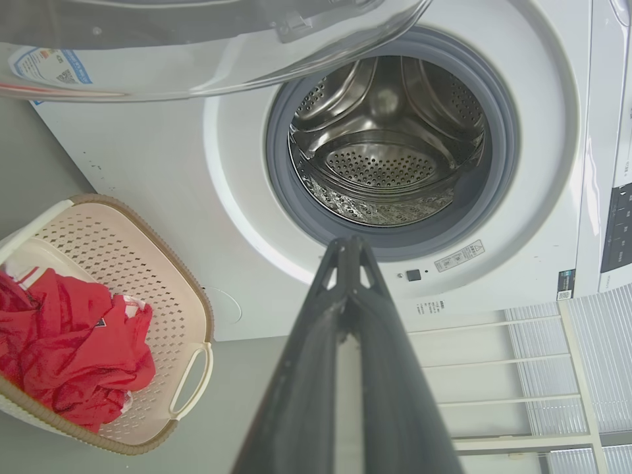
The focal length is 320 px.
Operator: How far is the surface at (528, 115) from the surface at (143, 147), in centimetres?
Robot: 52.3 centimetres
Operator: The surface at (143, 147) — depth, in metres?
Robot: 0.486 metres
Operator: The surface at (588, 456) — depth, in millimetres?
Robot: 1181 millimetres
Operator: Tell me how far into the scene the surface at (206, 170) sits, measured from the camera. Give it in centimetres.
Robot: 48.7 centimetres
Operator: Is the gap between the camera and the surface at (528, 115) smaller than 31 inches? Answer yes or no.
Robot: yes
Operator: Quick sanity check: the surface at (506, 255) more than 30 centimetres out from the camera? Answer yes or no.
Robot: yes
